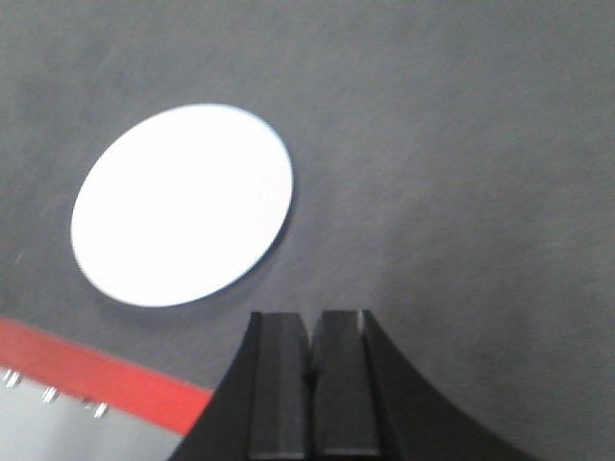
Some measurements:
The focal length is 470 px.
(1) Given 8 inches, is the plate seen at (184, 204) nearer the camera than that?
Solution: No
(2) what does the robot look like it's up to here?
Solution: It looks like the gripper is positioned near a white round item, possibly to pick it up, but the task isn't certain from one frame.
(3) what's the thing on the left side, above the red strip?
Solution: It's a plain white round object that looks like a plate.
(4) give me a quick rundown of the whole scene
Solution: A white, plate-like disc sits on a dark grey surface. A red strip runs diagonally across the lower left, with a lighter grey area and a few small metallic bits beyond it. Dark gripper fingers poke in from the bottom edge.
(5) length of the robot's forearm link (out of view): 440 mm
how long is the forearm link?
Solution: 440 mm
(6) So which is further, the surface at (206, 186) or the surface at (479, 357)?
Solution: The surface at (206, 186)
(7) Say the depth of the surface at (420, 139).
Solution: 15.6 inches
(8) Please compute the straight-line distance between the plate seen at (184, 204) and the surface at (477, 191).
Solution: 9.4 inches
